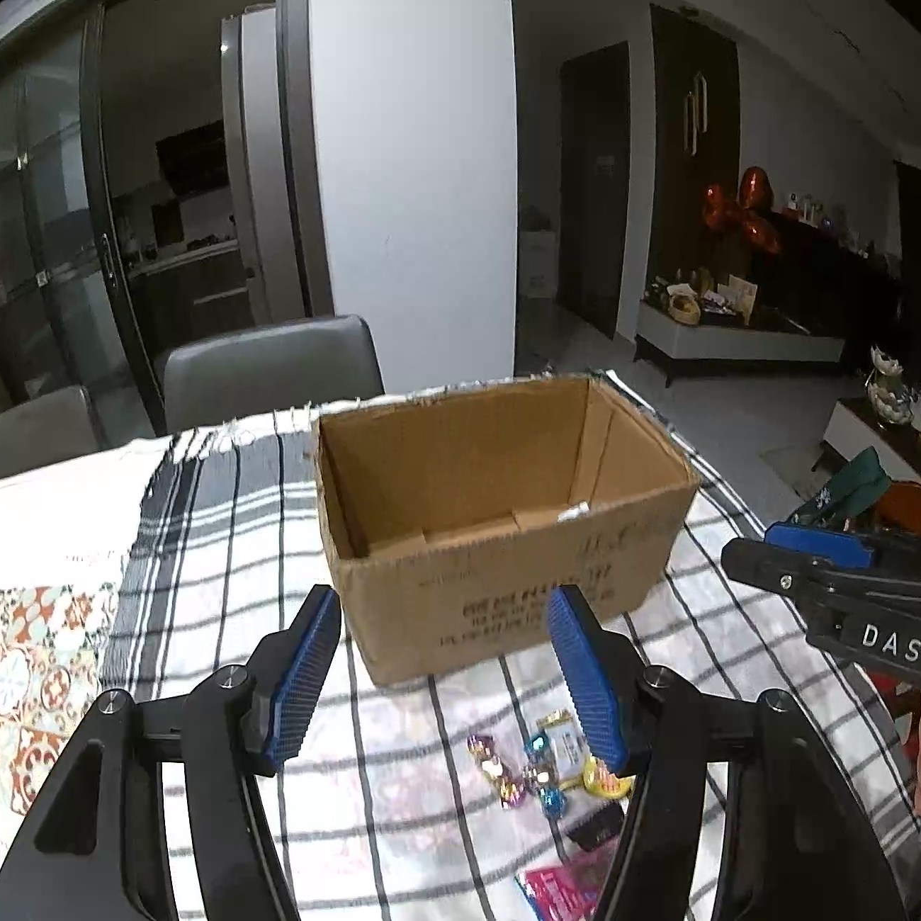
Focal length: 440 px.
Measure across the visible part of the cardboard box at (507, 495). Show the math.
Real size ≈ 19.9 cm
Edges: (485, 387), (537, 642)
Size in the image = √((537 − 485)² + (642 − 387)²) = 260 px
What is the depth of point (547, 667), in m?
0.308
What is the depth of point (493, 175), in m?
1.068
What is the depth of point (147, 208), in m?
2.391
